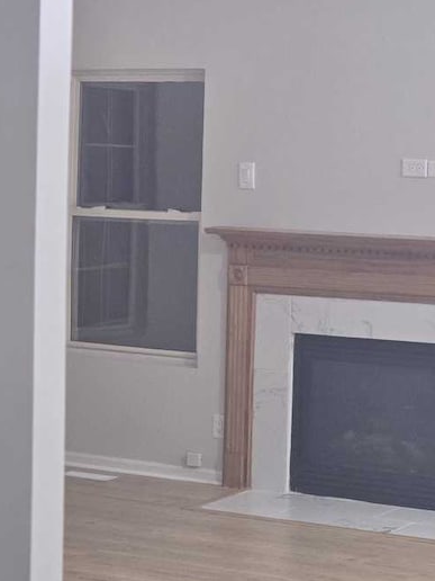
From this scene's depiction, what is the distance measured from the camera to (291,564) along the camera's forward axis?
19.6 feet

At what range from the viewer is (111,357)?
7.84 m

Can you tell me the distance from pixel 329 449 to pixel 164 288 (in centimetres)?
131

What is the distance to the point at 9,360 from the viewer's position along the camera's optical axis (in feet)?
9.36

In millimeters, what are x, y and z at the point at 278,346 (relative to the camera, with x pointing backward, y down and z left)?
(-7342, 285, -311)

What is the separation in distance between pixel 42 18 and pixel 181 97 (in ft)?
16.2

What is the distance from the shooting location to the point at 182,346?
7.78 m

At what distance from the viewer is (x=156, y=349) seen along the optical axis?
7848mm

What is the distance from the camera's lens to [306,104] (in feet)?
23.7

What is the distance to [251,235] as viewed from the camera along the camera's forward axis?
7267mm

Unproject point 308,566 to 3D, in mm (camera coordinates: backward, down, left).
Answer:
(-5968, 1143, -376)

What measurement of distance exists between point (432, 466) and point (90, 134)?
266 centimetres

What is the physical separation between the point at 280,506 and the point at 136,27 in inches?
104

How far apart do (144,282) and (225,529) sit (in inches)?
71.8

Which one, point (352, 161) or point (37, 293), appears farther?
point (352, 161)

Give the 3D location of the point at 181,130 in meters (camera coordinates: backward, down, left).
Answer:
(-7.71, -0.87, 0.19)

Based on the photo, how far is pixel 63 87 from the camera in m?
2.86

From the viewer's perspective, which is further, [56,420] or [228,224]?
[228,224]

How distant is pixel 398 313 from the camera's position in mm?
7052

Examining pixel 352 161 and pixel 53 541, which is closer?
pixel 53 541

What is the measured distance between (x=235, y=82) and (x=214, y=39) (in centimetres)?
26
